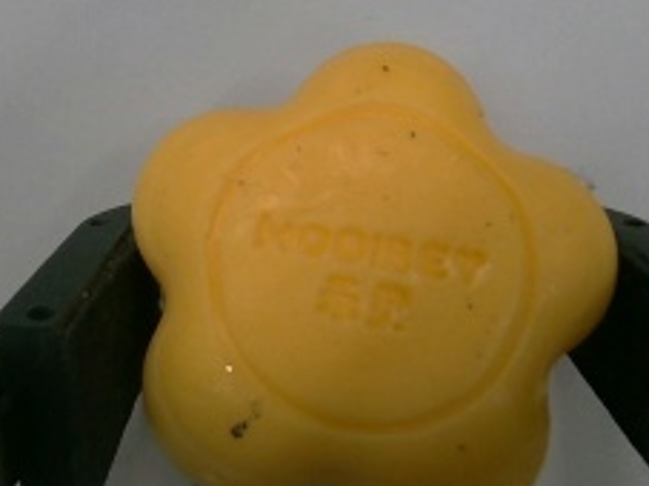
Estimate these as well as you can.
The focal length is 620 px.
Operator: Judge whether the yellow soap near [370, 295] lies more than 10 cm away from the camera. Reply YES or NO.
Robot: NO.
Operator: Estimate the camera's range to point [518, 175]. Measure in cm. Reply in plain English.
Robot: 6.7 cm from the camera.
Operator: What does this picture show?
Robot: It shows a close-up of a yellow, flower-shaped piece that looks like a bar of soap, between two dark gripper fingers.
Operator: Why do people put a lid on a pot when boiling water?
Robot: The lid keeps heat and steam in, so the water boils faster.
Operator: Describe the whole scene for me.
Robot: A yellow, flower-shaped object with rounded lobes fills most of the view, with raised or pressed lettering inside a circle on its face and a few dark specks on it. Dark gripper fingers show at the left and right edges. The background is a plain, light grey surface.
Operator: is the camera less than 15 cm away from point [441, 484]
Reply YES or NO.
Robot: YES.
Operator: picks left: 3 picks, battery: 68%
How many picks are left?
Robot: There are 3 picks left.
